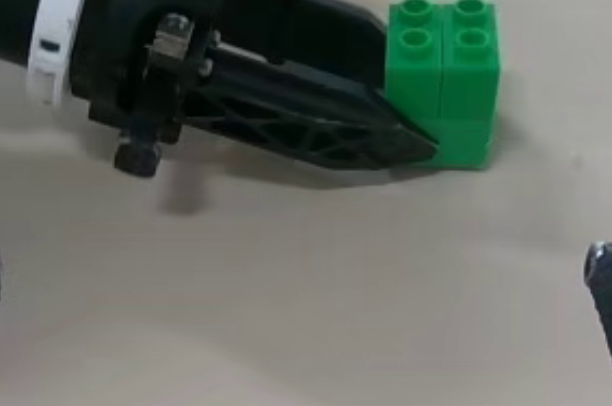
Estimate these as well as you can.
- Please estimate the real-world length of the green cube, taking its longest visible dimension. Round it.
- around 5 centimetres
